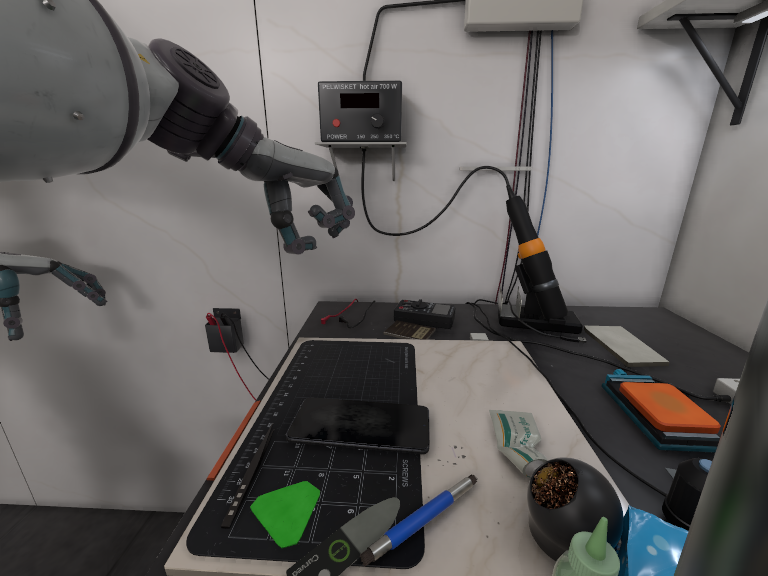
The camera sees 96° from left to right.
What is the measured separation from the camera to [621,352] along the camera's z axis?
59.0 centimetres

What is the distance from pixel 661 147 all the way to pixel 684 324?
1.204ft

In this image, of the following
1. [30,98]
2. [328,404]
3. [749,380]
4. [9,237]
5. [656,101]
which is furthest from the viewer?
[9,237]

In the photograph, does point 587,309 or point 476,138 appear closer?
point 476,138

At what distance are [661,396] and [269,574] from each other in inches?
19.08

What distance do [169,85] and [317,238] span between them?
0.501 metres

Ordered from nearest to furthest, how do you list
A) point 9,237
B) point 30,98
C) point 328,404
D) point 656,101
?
point 30,98
point 328,404
point 656,101
point 9,237

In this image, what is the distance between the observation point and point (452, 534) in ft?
0.968

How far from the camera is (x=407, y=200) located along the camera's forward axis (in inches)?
30.26

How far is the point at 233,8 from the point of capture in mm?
668

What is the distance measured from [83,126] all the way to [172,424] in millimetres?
1016

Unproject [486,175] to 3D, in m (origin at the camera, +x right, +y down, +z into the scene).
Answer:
(0.220, -0.241, 0.744)

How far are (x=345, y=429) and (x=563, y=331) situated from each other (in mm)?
486

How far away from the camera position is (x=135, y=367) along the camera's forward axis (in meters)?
0.948

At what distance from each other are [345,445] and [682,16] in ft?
2.811

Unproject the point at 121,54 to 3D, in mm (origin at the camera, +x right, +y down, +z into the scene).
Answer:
(-183, -163, 242)

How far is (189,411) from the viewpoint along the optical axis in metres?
0.988

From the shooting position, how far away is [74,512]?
1.122 metres

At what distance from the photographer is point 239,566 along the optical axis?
0.271m

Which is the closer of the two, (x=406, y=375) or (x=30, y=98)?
(x=30, y=98)

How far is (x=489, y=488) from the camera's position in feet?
1.108

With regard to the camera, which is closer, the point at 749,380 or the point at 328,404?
the point at 749,380

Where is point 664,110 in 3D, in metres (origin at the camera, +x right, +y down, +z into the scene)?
(0.557, -0.353, 0.688)
